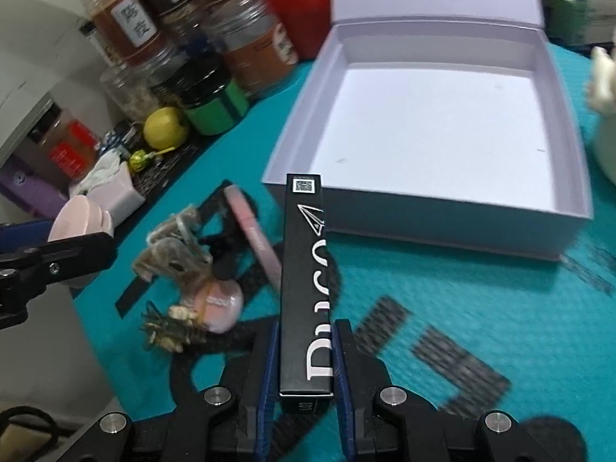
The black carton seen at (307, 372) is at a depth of 0.108 m.
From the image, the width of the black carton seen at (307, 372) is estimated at 0.018 m.
